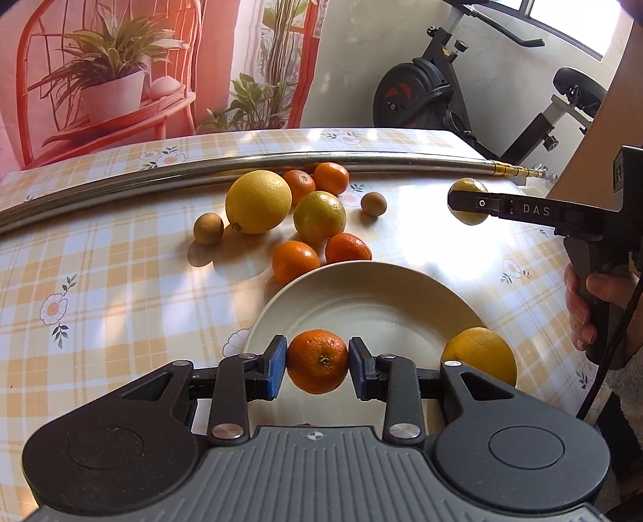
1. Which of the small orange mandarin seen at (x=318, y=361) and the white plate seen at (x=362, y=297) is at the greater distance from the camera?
white plate
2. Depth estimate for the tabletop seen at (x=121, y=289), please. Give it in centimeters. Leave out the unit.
20.5
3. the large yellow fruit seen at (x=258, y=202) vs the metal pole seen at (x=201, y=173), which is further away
metal pole
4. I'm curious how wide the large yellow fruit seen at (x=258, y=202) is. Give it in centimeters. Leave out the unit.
5.6
